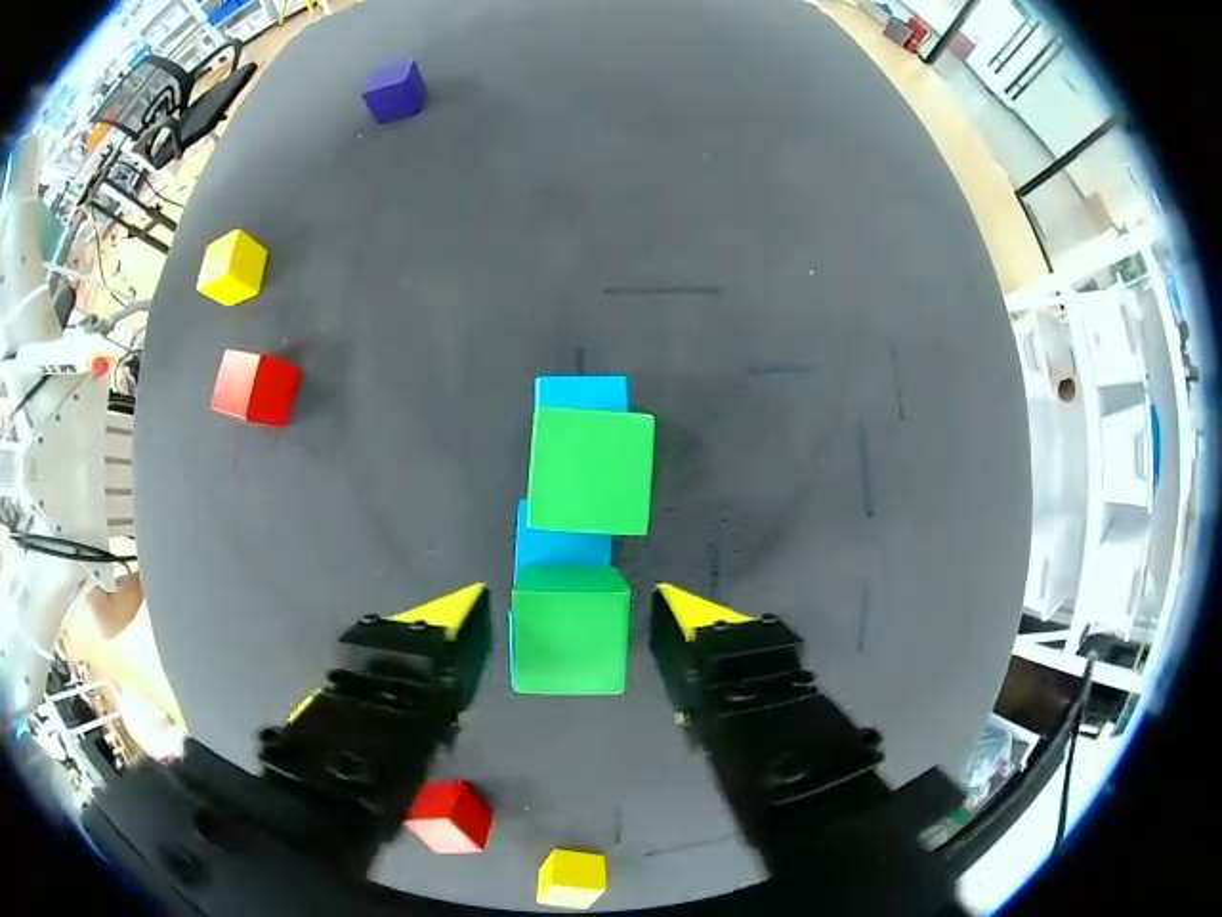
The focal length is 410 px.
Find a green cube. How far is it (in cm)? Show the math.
Location: (592, 457)
Edges: (529, 467), (652, 475)
Apparent span = √((652 − 529)² + (475 − 467)²) = 123 px
Real span ≈ 3.0 cm
Depth = focal length × real span / apparent span = 410 × 3.0 / 123 = 10.0 cm
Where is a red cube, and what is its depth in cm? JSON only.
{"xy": [256, 383], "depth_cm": 12.7}
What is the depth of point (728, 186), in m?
0.164
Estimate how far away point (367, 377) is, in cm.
15.5
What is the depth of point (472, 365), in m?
0.156
